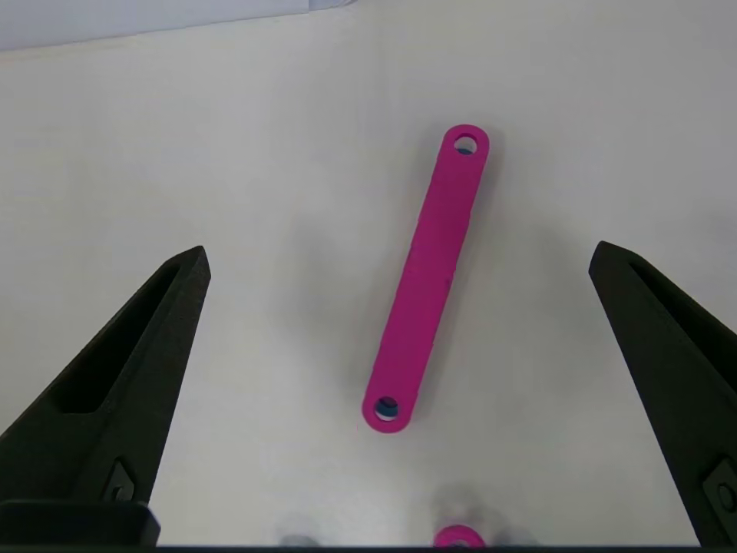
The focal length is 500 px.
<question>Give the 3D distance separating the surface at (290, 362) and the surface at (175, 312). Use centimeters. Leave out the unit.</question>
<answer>11.6</answer>
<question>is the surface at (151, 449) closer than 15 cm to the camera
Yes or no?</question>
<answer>yes</answer>
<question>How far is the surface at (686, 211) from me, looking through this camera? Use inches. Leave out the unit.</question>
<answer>8.3</answer>
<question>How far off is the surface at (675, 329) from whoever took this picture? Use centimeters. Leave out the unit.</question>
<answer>9.4</answer>
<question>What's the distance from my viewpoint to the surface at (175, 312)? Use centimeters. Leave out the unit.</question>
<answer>10.4</answer>
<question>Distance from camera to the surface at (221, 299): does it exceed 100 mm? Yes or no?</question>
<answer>yes</answer>
